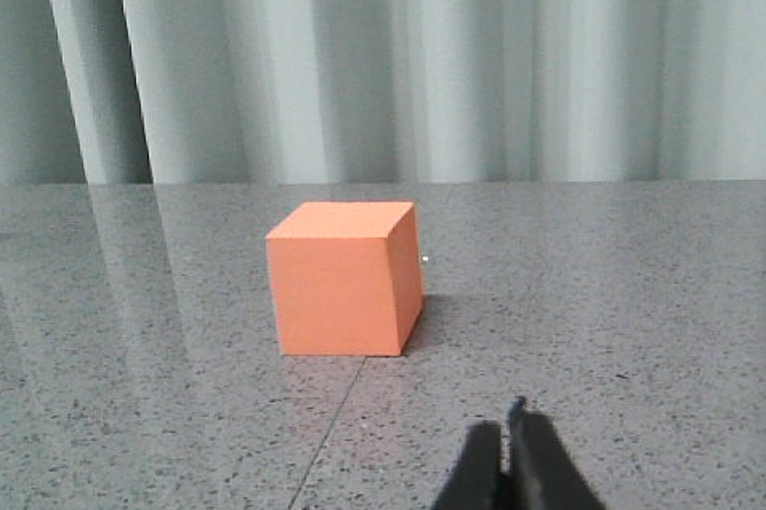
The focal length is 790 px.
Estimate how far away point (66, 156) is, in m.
0.76
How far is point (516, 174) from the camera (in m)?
0.73
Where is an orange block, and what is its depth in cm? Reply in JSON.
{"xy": [345, 278], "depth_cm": 37.6}
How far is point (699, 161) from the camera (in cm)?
71.7
